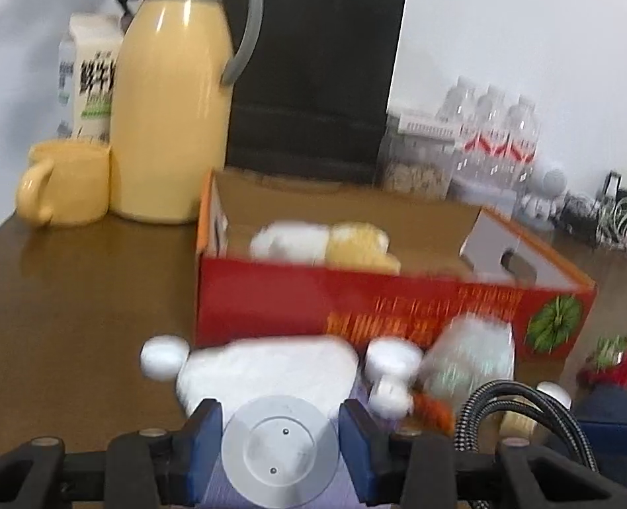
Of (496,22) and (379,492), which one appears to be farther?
(496,22)

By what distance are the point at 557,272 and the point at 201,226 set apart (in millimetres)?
321

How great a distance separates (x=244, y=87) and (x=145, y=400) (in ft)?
1.591

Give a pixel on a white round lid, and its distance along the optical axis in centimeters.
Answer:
[277, 453], 13.5 centimeters

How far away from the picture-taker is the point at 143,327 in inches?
13.31

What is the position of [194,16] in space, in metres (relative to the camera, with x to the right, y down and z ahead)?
(-0.122, -0.254, 0.471)

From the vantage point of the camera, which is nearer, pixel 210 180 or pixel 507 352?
pixel 507 352

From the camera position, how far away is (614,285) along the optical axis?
628mm

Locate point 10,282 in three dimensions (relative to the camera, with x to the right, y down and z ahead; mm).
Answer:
(-253, 20, 358)

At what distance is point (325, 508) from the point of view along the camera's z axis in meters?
0.193

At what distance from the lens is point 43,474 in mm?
74

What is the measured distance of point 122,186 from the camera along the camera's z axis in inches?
20.39

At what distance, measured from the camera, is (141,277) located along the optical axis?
40.9 cm

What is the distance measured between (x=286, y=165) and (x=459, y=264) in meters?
0.274

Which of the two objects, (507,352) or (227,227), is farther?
(227,227)

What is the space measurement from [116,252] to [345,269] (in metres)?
0.244

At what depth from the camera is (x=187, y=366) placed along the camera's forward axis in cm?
28.3

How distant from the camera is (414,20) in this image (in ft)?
2.418
